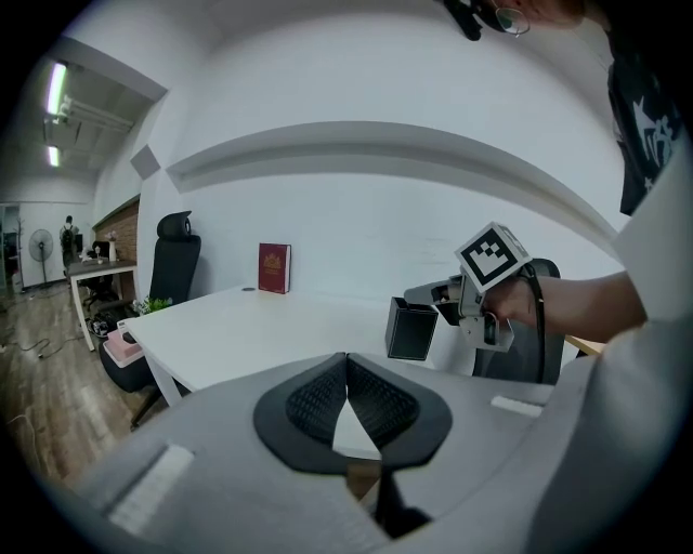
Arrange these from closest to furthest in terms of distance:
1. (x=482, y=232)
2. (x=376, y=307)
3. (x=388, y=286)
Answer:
1. (x=482, y=232)
2. (x=376, y=307)
3. (x=388, y=286)

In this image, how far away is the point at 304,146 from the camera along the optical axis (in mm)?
664

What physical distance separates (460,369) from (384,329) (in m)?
0.69

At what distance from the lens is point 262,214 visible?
73.9 centimetres

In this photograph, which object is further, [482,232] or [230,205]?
[230,205]

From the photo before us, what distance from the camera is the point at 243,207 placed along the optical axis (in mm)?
746

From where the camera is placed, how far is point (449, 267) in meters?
0.67

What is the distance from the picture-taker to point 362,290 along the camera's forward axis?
729mm

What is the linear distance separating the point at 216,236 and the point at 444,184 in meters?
1.23

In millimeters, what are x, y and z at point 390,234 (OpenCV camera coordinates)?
(188, -180, 681)

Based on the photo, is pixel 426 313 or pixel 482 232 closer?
pixel 482 232

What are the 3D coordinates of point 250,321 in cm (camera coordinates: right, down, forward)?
(-27.4, 13.1, 41.7)

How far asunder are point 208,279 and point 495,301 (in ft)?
4.10

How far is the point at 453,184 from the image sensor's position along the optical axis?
614 mm

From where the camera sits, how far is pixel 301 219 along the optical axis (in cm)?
71.9

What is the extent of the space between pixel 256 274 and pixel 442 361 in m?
1.08

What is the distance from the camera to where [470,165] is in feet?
1.92

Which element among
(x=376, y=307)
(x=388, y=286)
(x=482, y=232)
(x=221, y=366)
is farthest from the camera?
(x=388, y=286)

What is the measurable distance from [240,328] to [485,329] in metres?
0.51

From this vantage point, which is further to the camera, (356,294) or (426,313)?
(356,294)

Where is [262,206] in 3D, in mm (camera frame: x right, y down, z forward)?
(-424, -352, 733)

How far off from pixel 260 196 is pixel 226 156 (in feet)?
1.21

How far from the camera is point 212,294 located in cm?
57.5
